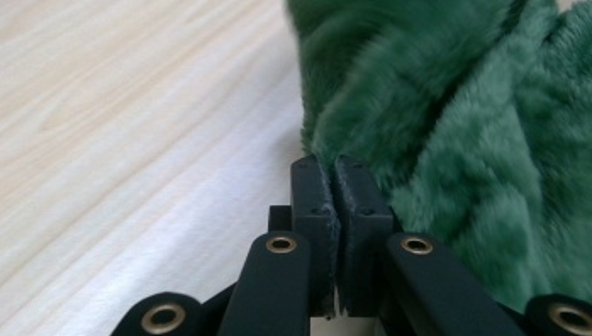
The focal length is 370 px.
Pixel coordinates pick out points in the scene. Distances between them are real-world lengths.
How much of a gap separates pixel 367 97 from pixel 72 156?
140mm

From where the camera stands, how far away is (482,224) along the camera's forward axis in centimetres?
10.1

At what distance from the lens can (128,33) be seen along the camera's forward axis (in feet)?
0.691

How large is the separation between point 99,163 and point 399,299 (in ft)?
0.510

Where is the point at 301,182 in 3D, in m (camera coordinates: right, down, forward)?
(0.001, 0.004, 0.095)

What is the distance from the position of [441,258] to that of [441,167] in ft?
0.179

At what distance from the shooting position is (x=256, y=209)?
16.8cm

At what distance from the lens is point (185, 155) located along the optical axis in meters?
0.178

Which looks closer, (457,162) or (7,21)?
(457,162)

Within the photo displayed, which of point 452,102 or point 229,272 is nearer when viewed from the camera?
point 452,102

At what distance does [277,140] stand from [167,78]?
70mm

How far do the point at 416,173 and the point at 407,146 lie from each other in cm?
1.4

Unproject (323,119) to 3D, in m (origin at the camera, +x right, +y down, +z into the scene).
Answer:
(0.009, -0.017, 0.128)

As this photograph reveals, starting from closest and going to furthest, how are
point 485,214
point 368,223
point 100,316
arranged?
point 368,223, point 485,214, point 100,316

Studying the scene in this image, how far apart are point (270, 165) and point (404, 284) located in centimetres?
12.2

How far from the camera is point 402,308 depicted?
6.5 cm

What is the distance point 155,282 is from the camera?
0.150 metres

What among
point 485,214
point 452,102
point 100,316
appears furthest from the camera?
point 100,316

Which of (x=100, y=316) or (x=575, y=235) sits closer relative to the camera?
(x=575, y=235)

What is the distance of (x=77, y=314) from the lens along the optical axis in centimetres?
14.2

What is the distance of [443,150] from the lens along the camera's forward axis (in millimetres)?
116

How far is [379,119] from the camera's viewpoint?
0.409 ft

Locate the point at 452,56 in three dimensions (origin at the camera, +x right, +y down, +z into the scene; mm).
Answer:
(52, -37, 122)
